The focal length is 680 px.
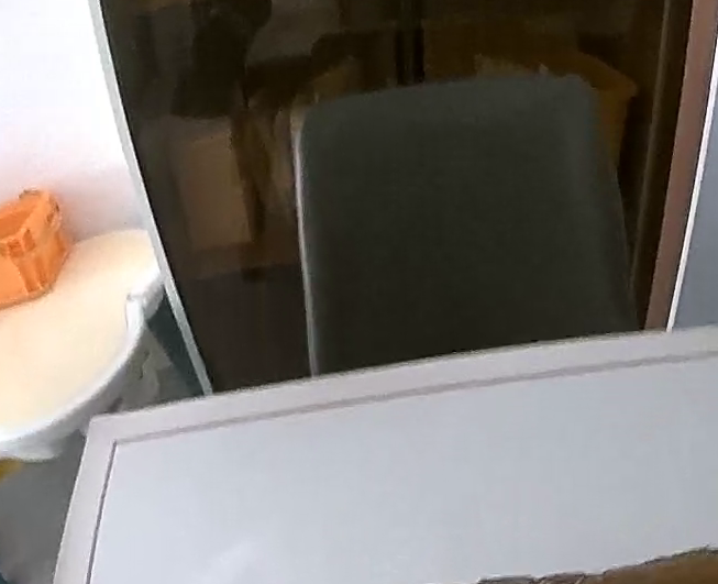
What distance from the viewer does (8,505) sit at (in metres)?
1.464

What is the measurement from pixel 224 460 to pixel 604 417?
281mm

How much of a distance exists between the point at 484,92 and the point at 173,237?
1.938ft

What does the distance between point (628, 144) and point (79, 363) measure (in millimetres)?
998

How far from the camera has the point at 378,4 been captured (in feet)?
3.159

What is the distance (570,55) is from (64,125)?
38.69 inches

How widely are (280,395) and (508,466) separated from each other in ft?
0.625

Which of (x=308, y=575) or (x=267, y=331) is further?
(x=267, y=331)

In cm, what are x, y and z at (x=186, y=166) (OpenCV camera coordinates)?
(-28.9, -21.6, 109.4)

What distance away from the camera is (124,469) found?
492mm

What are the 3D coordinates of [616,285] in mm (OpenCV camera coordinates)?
(319, -16, 811)

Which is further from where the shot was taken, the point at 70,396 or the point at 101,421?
the point at 70,396

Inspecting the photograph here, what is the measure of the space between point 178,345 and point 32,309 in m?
0.312

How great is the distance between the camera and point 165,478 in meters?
0.477

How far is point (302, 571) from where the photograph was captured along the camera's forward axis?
0.393 meters

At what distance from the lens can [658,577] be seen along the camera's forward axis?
20.0cm

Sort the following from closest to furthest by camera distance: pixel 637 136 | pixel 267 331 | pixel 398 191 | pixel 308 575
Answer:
1. pixel 308 575
2. pixel 398 191
3. pixel 637 136
4. pixel 267 331

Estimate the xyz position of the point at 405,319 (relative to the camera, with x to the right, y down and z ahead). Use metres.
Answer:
(0.055, 0.033, 0.807)

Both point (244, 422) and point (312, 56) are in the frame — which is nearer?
point (244, 422)

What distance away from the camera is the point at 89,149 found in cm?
134.1

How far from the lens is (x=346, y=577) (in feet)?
1.260

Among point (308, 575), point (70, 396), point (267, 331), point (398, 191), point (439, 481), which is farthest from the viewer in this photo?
point (267, 331)

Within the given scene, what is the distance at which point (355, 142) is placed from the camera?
75.7 cm
